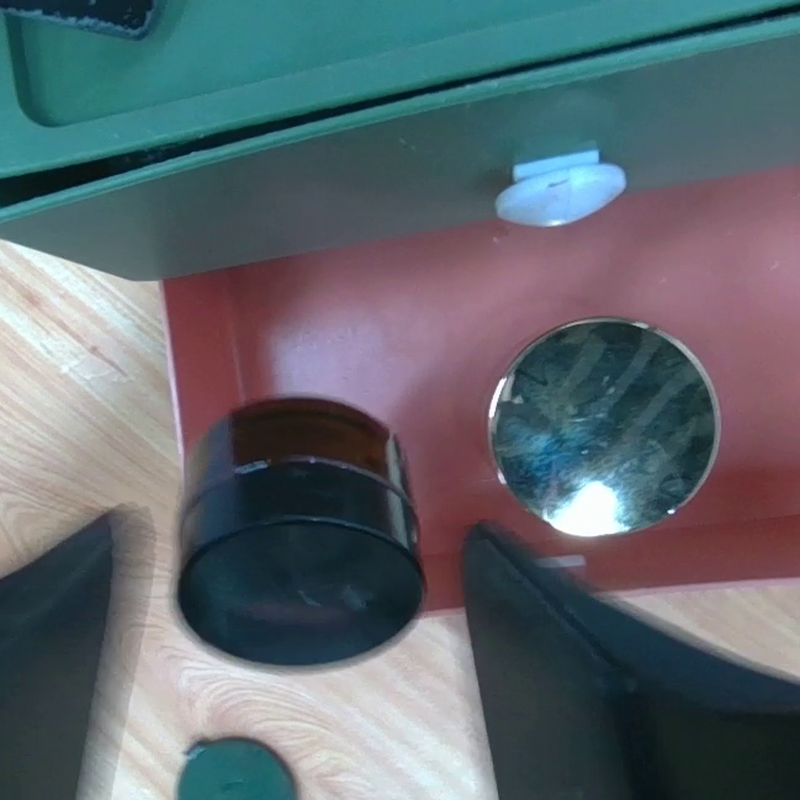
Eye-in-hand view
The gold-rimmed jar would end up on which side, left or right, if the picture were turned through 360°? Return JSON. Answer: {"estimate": "right"}
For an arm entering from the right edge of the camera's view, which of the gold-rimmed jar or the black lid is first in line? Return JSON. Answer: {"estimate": "the gold-rimmed jar"}
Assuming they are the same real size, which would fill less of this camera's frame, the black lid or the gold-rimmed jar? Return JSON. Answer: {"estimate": "the gold-rimmed jar"}
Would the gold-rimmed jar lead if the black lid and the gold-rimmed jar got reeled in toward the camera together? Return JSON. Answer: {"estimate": "no"}
